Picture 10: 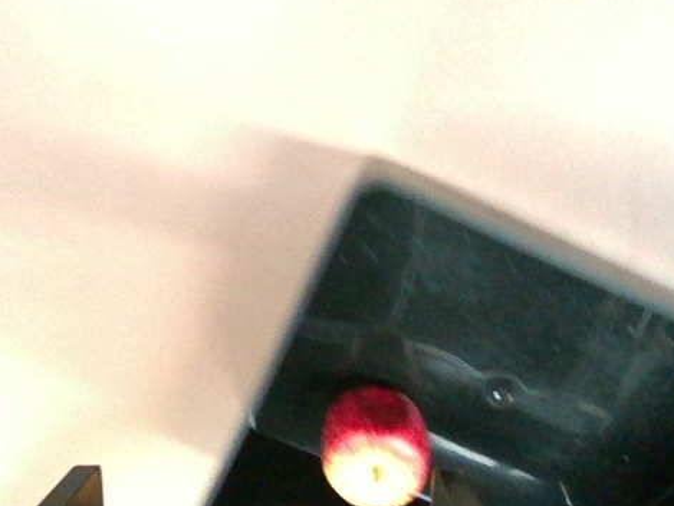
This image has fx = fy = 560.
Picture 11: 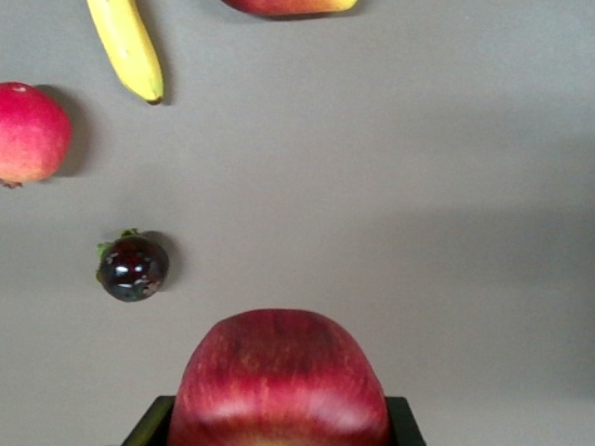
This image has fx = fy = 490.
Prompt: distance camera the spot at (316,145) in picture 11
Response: About 43.2 cm

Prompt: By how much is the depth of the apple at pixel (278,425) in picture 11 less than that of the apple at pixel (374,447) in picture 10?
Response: 21.2 cm

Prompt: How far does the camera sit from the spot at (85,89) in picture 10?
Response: About 33.3 cm

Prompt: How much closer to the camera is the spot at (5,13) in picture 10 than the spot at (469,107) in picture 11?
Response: 9.3 cm

